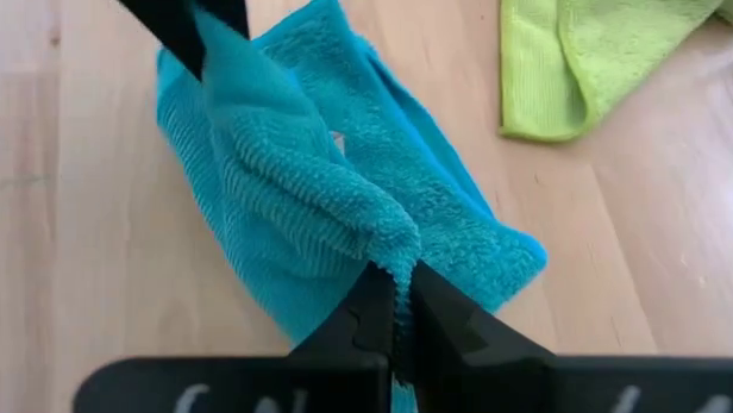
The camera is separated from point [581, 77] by 197 mm.
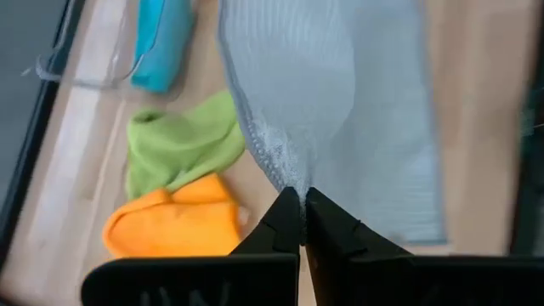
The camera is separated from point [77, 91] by 491 mm.
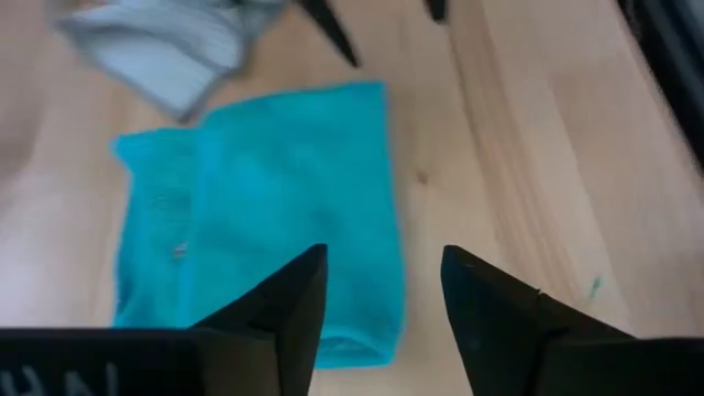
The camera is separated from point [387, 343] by 147 mm.
